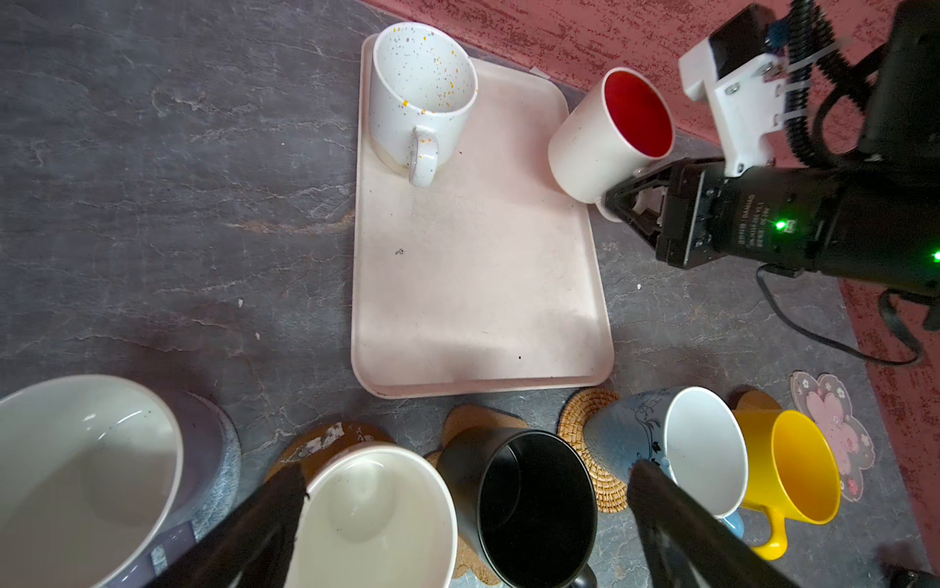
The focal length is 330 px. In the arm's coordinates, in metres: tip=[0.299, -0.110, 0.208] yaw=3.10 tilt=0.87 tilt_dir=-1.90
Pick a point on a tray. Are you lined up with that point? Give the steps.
Tray: pixel (478, 284)
Going straight down, the gripper lands at: (411, 458)
Gap right in the picture: about 0.082 m
Gap up in the picture: about 0.140 m
Picture right, in the arm's axes = (cos(yaw), sin(yaw)) = (cos(3.10), sin(3.10)) = (-0.999, 0.042)
Picture up, in the arm's axes = (-sin(yaw), cos(yaw)) = (-0.042, -0.999)
Move = gap right * picture right + gap up * picture up = 0.082 * (-0.999, 0.042) + 0.140 * (-0.042, -0.999) = (-0.088, -0.136) m
New position = tip + move = (0.299, -0.110) + (-0.088, -0.136) = (0.211, -0.246) m
Length of the move = sqrt((-0.088)^2 + (-0.136)^2) = 0.162 m
Lined up (within 0.02 m)? 0.162 >= 0.02, so no
